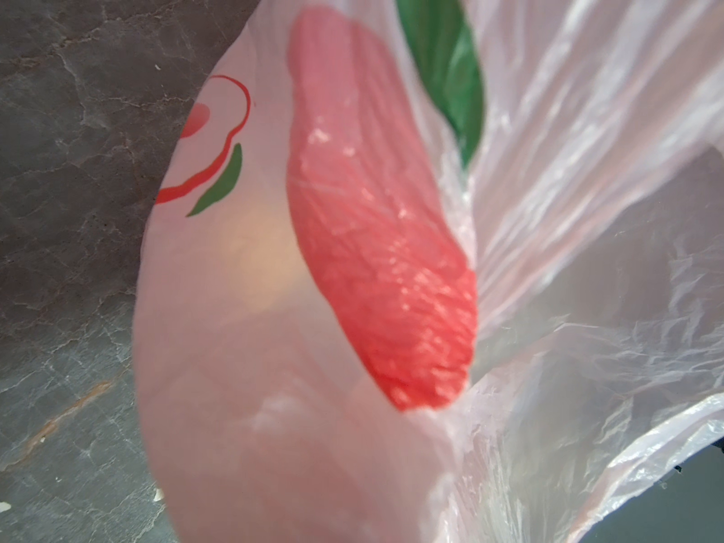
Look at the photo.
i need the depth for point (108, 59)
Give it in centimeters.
Point (108, 59) sits about 18.5 centimeters away.
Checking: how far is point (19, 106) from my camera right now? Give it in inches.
The camera is 6.8 inches from point (19, 106).
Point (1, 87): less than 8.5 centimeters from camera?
No.
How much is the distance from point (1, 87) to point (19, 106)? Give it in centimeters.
~1.2 centimeters
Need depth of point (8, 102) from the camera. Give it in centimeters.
I'd estimate 17.0 centimeters.
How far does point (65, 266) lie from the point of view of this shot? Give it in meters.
Maybe 0.180 meters.
